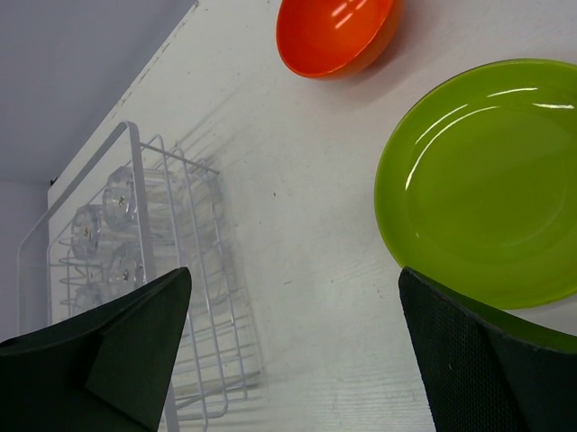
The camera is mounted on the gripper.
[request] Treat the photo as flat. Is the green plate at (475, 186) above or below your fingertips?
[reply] above
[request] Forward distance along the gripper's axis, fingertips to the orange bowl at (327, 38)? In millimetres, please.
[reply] 238 mm
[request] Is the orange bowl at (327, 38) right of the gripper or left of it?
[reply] right
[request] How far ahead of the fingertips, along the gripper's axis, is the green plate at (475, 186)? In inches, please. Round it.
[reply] 3 in
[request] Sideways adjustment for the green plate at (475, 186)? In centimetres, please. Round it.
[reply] 12 cm right
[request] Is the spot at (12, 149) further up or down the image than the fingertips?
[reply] up
